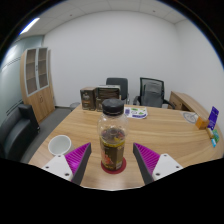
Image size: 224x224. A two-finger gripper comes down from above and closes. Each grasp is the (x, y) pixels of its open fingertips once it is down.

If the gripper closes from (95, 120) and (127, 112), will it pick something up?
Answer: Yes

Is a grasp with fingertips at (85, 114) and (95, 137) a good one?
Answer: No

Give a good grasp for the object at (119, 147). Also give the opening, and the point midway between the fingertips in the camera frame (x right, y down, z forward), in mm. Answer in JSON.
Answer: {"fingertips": [[94, 118], [131, 119]], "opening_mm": 72, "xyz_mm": [1, 14, 164]}

